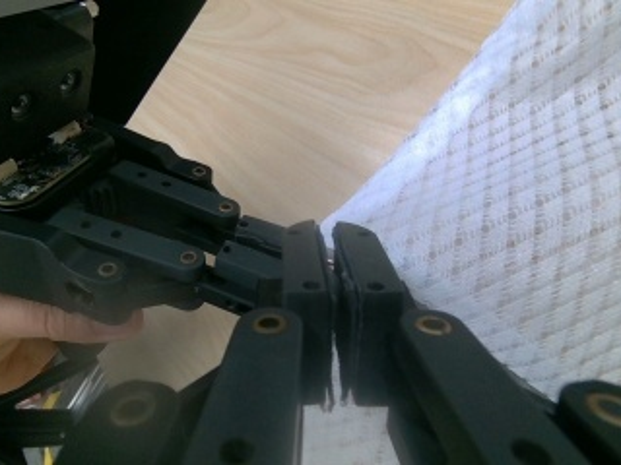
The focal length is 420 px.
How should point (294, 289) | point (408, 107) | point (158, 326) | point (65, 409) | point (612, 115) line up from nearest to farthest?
point (294, 289), point (612, 115), point (408, 107), point (158, 326), point (65, 409)

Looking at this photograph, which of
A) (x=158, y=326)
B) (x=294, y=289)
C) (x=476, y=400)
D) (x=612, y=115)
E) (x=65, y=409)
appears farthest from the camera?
(x=65, y=409)

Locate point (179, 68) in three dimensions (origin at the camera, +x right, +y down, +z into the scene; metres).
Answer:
(-0.111, -0.139, 0.350)

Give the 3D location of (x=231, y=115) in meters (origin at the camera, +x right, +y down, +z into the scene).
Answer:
(-0.054, -0.081, 0.287)

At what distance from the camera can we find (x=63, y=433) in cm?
124.6

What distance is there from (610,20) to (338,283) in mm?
131

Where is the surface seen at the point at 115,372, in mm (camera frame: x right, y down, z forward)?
(-125, 90, 262)

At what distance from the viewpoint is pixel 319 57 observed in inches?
9.96

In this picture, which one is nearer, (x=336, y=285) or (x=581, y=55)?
(x=336, y=285)

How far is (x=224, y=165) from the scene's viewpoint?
274mm

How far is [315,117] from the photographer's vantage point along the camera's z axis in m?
0.239

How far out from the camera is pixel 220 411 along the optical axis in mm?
50

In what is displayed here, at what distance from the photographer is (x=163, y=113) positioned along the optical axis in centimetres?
34.2

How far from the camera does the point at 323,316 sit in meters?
0.075

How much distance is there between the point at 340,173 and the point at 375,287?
14.6 centimetres

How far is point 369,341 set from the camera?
7.6 cm

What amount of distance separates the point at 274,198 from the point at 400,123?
3.13 inches

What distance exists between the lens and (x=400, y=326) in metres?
0.070

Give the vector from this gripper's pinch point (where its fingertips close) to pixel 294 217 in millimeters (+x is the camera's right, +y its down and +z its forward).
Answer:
(-12, -14, 113)

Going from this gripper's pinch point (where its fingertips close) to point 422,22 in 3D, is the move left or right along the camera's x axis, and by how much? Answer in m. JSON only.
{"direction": "right", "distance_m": 0.053}

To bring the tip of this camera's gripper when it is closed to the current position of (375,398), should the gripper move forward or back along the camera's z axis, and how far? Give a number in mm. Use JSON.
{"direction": "back", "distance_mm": 34}

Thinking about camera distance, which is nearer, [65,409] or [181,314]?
[181,314]

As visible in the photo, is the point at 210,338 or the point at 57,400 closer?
the point at 210,338

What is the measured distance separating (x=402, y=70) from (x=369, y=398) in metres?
0.179

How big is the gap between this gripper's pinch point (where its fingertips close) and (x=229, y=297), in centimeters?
3.0

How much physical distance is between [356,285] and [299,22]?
0.246 m

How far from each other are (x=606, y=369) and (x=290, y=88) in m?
0.210
